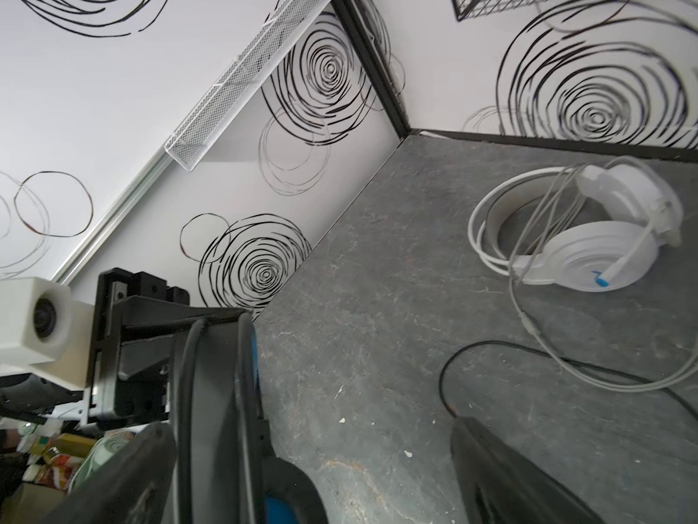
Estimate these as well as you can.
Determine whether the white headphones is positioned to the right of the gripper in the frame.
yes

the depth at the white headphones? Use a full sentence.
The camera sees the white headphones at a depth of 32.2 cm.

